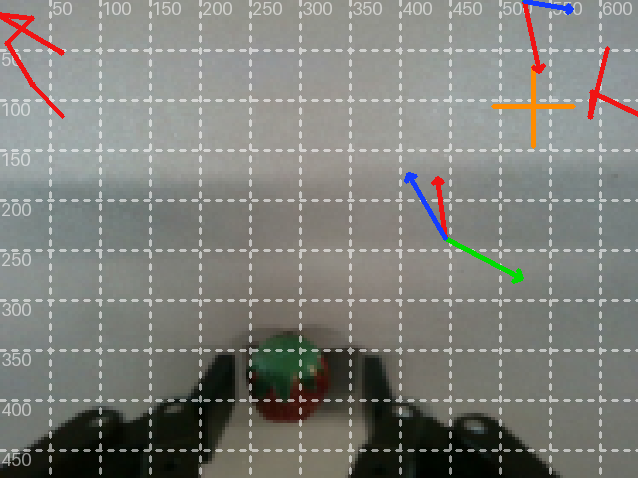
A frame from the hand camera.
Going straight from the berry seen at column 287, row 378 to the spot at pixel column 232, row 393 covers 3.4 cm.
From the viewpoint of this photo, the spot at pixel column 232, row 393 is 15.7 cm away.
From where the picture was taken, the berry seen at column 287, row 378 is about 13.7 cm away.
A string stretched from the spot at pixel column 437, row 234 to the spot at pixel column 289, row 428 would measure 10.6 cm.
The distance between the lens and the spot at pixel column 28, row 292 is 16.0 cm.
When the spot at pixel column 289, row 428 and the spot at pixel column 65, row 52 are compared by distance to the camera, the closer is the spot at pixel column 65, row 52.
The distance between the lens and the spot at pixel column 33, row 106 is 14.6 cm.
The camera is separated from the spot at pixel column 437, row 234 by 15.1 cm.
